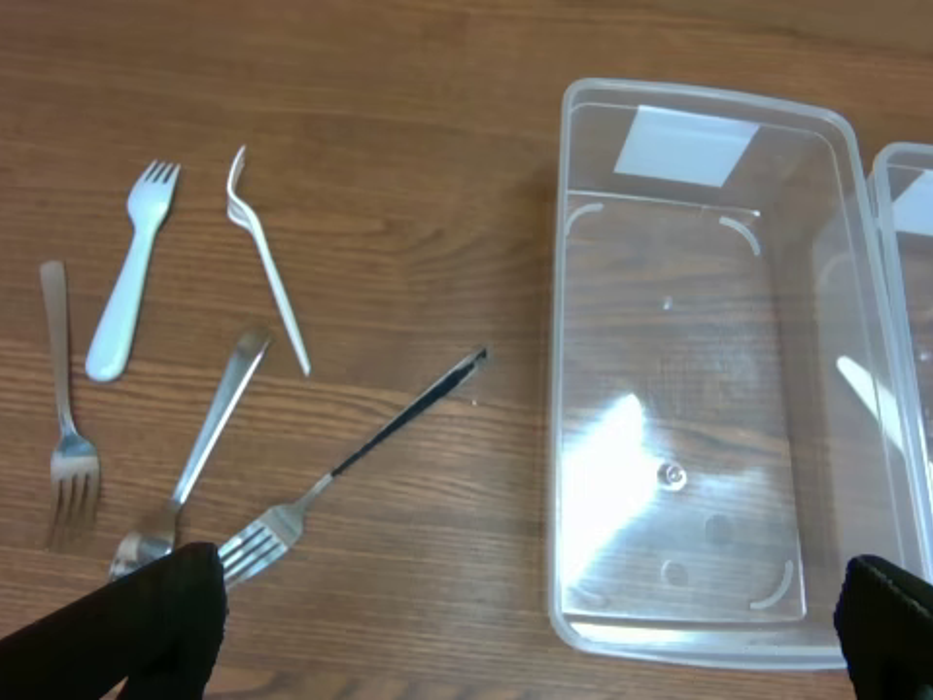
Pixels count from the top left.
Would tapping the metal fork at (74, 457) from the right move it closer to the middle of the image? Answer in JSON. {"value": "no"}
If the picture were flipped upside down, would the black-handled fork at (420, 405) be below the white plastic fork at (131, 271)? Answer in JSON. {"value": "no"}
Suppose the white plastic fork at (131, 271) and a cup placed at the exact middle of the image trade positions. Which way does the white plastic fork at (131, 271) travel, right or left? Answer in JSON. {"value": "right"}
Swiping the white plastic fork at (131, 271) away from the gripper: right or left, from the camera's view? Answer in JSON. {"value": "left"}
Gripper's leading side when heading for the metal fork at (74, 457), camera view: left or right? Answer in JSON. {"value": "left"}
